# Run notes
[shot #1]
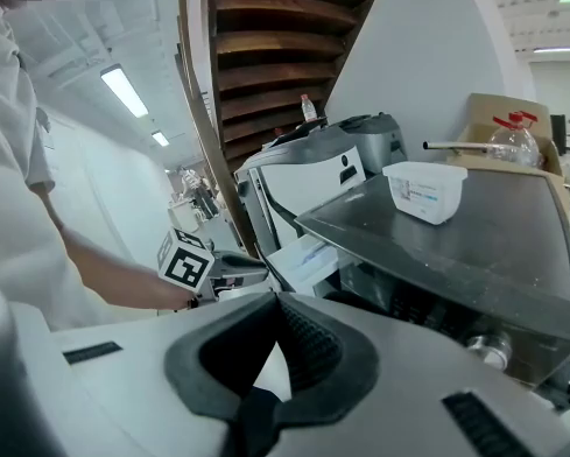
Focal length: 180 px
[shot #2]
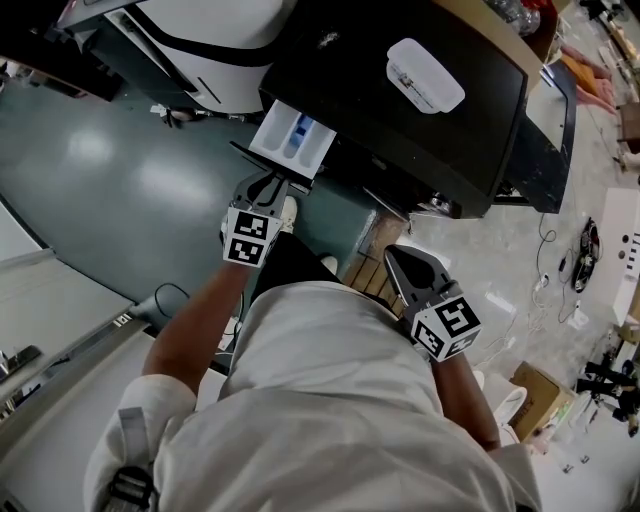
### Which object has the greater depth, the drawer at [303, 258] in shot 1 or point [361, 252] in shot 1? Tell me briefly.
The drawer at [303, 258] in shot 1 is more distant.

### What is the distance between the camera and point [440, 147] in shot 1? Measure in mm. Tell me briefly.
The camera is 568 mm from point [440, 147] in shot 1.

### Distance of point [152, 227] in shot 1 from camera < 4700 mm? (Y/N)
Y

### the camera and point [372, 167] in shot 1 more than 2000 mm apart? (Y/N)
N

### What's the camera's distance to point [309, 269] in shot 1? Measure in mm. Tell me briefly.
Around 390 mm.

